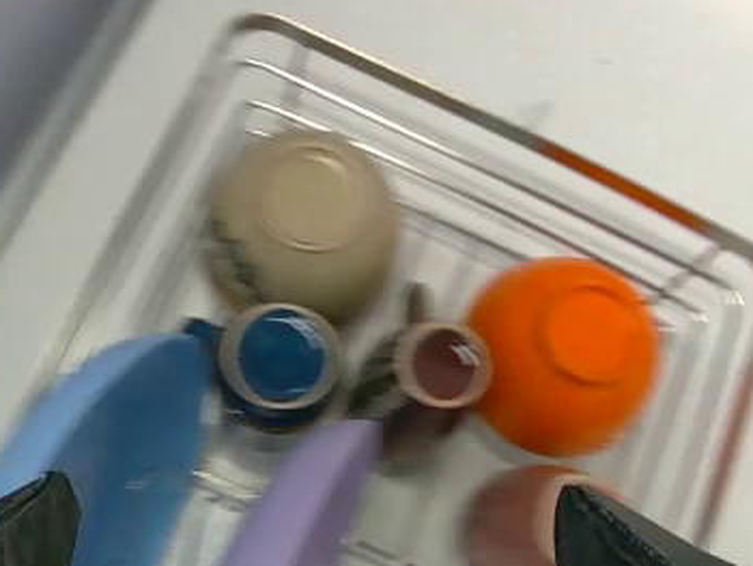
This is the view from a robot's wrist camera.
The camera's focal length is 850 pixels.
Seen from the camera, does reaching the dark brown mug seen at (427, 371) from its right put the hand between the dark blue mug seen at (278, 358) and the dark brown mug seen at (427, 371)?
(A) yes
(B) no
B

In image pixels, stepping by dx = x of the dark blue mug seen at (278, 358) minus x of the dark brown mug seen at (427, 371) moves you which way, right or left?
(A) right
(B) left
B

